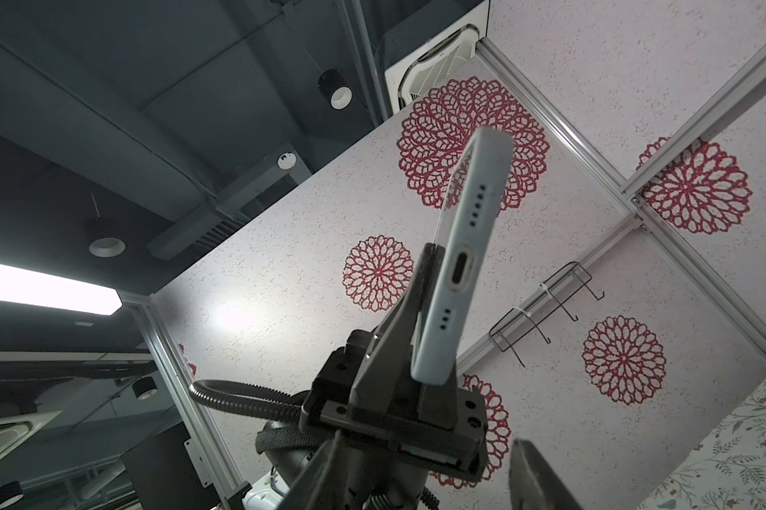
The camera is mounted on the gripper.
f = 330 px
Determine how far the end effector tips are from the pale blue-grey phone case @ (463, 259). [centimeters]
5.4 centimeters
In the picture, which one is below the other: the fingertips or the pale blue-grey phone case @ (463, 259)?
the fingertips
